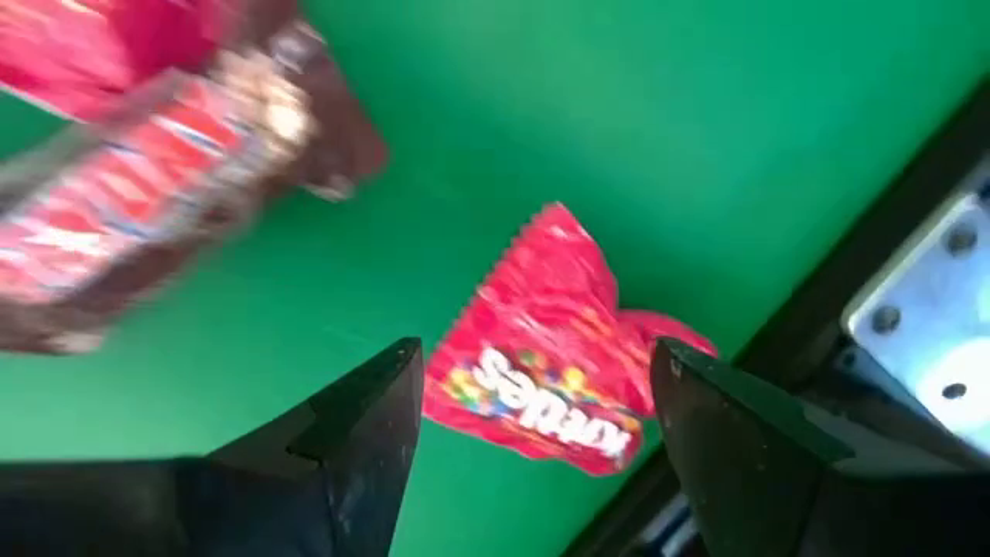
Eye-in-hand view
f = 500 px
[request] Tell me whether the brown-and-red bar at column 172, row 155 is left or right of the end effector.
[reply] left
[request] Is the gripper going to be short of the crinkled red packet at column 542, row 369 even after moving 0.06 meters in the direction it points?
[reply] nope
